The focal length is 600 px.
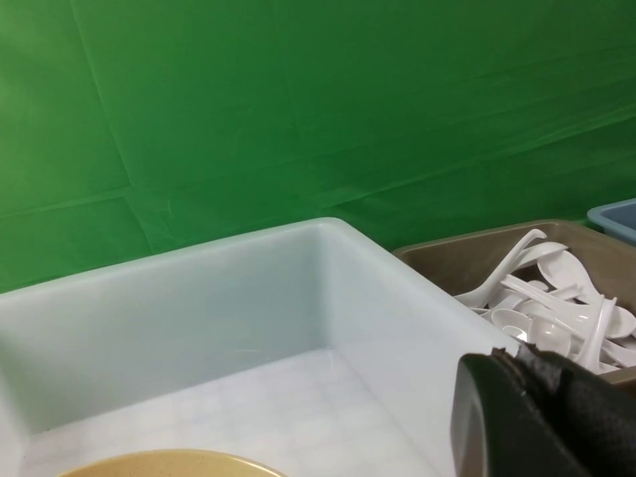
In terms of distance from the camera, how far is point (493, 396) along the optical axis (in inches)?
3.98

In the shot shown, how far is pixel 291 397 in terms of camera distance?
0.586 m

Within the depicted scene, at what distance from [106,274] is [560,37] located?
1.779ft

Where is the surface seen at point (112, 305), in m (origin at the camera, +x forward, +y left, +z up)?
(0.564, 0.197, -0.065)

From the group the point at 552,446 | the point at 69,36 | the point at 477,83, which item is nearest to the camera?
the point at 552,446

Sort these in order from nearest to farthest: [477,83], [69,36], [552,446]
[552,446]
[69,36]
[477,83]

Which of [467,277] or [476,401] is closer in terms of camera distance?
[476,401]

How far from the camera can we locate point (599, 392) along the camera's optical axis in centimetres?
9.5

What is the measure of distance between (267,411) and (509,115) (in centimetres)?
41.9

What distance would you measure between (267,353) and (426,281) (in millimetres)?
228

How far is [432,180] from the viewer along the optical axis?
0.689 meters

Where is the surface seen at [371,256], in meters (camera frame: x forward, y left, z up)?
(0.539, -0.048, -0.016)

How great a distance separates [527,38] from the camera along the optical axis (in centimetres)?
66.3

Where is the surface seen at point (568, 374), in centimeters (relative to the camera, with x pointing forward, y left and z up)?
(10.1, -4.1, -2.2)

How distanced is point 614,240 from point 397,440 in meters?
0.333

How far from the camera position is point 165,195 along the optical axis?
588mm

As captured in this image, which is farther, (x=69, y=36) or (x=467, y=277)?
(x=467, y=277)

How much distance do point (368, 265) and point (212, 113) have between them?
0.689 feet

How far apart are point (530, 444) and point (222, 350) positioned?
0.552 meters

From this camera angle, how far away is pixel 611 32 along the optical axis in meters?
0.697

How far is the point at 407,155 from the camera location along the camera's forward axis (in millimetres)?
666

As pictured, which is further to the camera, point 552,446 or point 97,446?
point 97,446

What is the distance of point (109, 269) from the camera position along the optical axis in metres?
0.565
